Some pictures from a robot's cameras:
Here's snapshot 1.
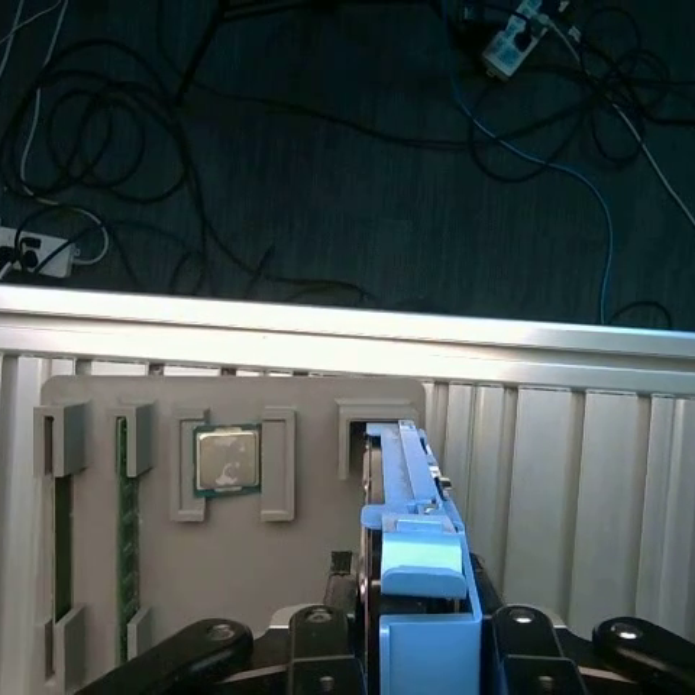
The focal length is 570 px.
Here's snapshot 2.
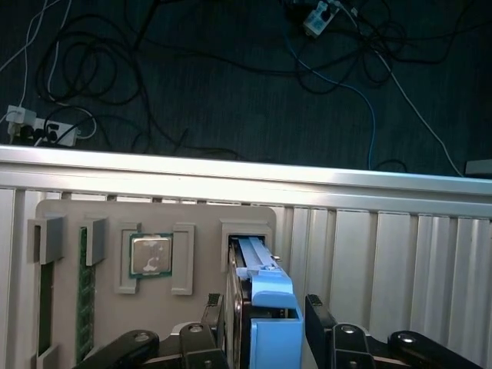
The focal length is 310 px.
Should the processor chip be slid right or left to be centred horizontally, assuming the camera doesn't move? right
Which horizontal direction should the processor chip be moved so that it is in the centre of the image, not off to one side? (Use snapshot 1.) right
